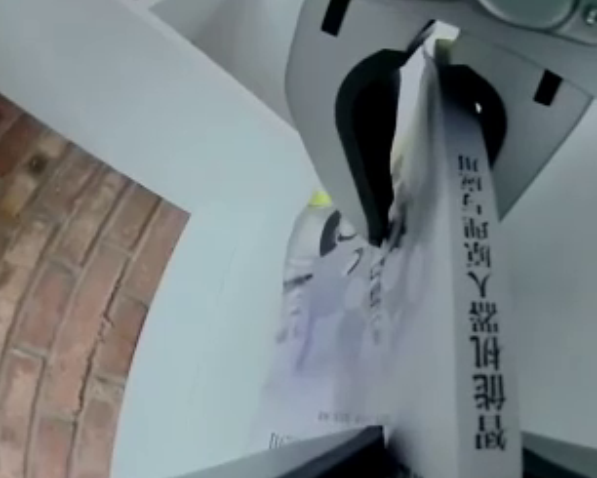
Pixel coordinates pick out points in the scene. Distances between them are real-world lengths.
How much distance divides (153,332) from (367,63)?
1.259 ft

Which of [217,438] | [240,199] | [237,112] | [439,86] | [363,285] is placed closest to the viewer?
[439,86]

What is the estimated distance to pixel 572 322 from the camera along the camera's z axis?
76 mm

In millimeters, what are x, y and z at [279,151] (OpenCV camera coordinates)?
(-22, -92, 324)

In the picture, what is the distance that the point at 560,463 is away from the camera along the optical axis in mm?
35

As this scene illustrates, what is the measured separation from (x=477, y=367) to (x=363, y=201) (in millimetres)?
82

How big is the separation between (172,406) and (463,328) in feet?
1.04

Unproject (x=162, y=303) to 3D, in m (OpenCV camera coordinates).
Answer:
(-0.175, 0.075, 0.387)

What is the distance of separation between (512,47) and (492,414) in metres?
0.09

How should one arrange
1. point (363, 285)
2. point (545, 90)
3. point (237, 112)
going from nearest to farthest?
point (545, 90) → point (363, 285) → point (237, 112)

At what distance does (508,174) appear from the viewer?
8.5cm

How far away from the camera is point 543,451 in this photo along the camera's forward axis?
0.04 meters

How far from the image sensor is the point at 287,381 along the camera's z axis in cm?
17.5

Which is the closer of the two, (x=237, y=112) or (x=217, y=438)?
(x=217, y=438)

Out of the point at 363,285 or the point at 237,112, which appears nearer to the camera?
the point at 363,285

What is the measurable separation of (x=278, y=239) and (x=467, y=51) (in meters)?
0.25

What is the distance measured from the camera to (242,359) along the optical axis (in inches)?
9.73

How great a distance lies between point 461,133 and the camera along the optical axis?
7.9cm

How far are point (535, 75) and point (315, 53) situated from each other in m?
0.07

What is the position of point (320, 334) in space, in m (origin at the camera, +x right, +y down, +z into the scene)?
(0.011, 0.055, 0.168)

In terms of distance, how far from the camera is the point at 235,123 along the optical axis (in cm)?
31.2

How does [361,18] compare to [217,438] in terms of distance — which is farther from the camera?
[217,438]

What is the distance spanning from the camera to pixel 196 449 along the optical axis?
0.24 meters
